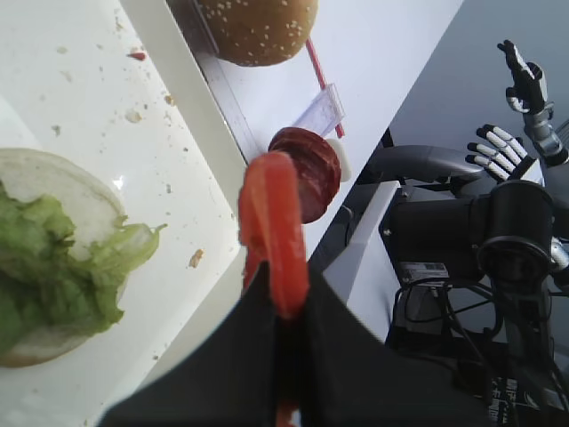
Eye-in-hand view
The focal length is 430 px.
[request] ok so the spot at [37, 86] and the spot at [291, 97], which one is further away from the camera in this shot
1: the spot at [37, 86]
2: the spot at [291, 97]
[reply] 2
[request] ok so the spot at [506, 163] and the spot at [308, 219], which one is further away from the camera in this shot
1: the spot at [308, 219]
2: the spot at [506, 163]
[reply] 2
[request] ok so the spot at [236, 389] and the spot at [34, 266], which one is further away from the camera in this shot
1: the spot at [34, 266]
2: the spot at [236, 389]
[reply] 1
